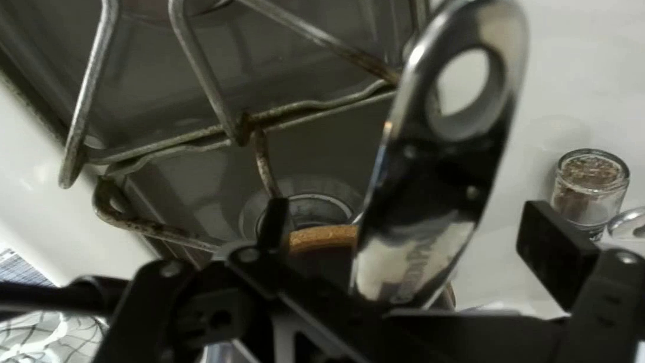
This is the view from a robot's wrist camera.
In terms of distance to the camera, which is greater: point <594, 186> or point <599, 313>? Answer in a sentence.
Point <594, 186> sits farther back.
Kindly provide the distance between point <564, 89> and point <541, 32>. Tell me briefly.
Roughly 4.7 cm.
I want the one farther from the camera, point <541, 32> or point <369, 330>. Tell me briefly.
Farther: point <541, 32>
